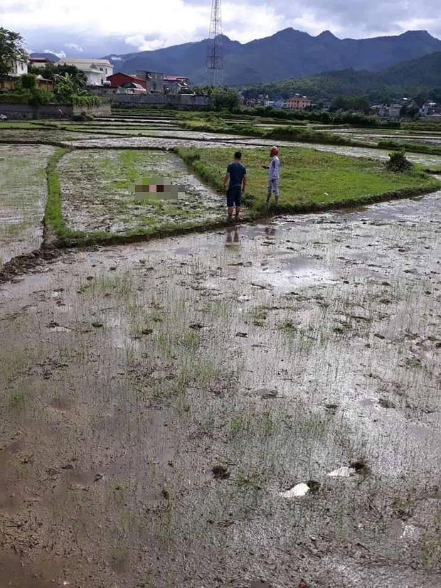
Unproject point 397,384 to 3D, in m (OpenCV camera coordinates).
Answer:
(1.85, 0.94, 5.19)

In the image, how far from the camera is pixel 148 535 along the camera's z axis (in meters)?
3.30

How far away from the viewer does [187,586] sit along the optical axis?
9.80ft

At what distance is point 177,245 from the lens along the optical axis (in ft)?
33.5

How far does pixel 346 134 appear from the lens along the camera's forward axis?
131 ft

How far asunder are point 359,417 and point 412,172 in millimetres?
18260

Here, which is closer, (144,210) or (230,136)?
(144,210)

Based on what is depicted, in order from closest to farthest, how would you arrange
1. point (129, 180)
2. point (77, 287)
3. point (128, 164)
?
point (77, 287)
point (129, 180)
point (128, 164)

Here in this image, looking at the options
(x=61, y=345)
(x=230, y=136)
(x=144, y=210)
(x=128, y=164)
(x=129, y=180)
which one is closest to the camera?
(x=61, y=345)

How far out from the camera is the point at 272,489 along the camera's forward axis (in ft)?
12.2

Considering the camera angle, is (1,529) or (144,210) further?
(144,210)

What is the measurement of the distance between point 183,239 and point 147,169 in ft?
30.3

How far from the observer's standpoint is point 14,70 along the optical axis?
2501 inches

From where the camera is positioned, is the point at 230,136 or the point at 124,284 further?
the point at 230,136

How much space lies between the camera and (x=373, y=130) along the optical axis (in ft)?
154

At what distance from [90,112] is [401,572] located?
2090 inches

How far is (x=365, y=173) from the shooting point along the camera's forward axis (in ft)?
65.5

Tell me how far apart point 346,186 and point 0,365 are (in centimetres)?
1392

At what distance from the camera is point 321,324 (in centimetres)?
659

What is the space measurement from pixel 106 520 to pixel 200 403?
156cm

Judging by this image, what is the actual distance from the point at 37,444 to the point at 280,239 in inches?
308

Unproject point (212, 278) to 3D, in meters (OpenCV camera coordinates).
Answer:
(-0.14, -0.26, 8.29)

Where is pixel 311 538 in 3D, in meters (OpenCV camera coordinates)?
(0.61, 1.63, 3.32)
